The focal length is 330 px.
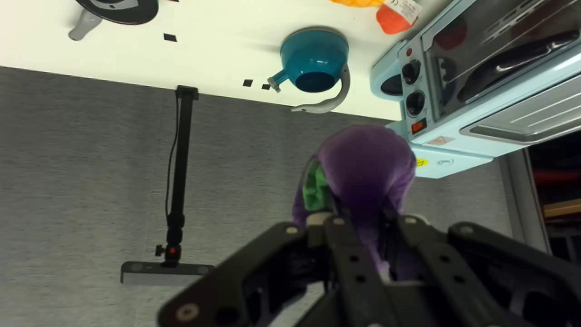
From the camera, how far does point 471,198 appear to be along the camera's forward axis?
1337 mm

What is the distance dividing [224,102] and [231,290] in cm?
117.7

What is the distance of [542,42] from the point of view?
1.048 feet

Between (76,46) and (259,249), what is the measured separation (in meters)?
0.67

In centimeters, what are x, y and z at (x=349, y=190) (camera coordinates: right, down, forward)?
(2.6, 1.2, 15.3)

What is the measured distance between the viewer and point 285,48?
0.58 m

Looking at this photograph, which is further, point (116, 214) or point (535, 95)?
point (116, 214)

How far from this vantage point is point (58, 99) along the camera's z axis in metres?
1.08

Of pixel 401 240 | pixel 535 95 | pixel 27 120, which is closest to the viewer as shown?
pixel 401 240

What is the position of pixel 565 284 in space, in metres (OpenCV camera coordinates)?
(0.076, 0.033, 0.092)

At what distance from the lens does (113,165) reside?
1069 millimetres

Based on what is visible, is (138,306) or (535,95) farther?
(138,306)

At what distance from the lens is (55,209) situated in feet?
3.28

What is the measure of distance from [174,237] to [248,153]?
549 millimetres

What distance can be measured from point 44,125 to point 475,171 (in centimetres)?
158.1

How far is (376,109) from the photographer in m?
0.86

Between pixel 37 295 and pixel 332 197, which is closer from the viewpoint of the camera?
pixel 332 197

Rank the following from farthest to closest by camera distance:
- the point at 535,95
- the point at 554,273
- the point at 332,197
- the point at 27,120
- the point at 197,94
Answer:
the point at 27,120
the point at 197,94
the point at 535,95
the point at 332,197
the point at 554,273

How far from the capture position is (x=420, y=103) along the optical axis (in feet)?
1.66

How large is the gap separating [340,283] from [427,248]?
1.29 inches

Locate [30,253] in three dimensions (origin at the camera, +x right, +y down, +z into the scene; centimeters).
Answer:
(-74.9, 25.5, 95.5)

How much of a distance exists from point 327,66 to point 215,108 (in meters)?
0.72

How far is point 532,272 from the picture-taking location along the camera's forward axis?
99 millimetres
